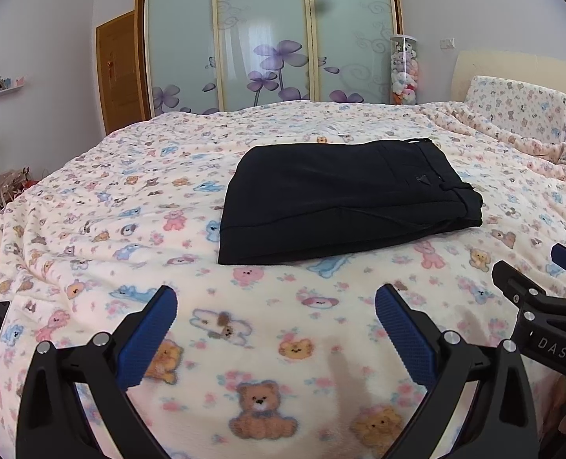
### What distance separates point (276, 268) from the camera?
Its depth is about 20.9 cm.

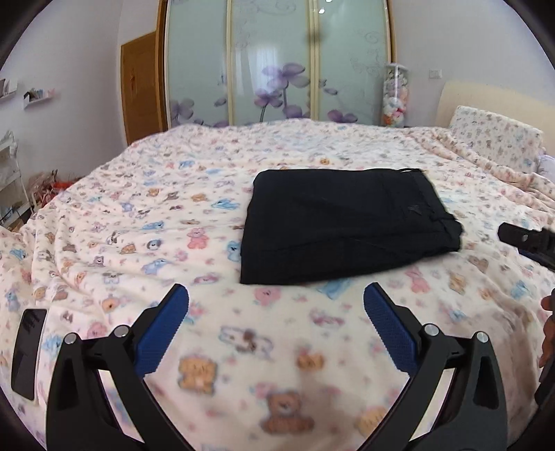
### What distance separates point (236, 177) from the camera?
Its depth is about 45.5 cm.

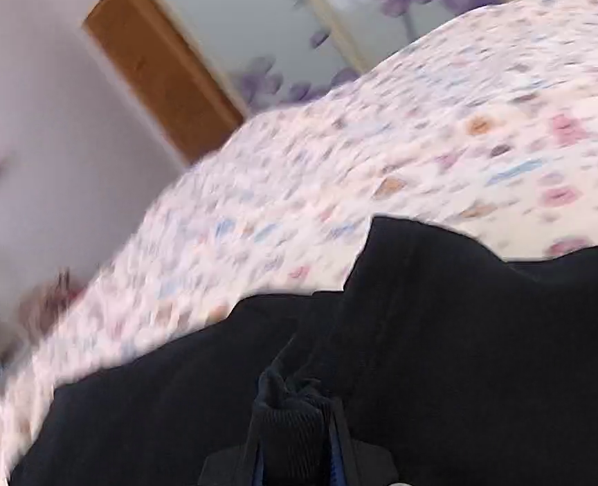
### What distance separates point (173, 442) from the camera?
Its depth is about 25.3 cm.

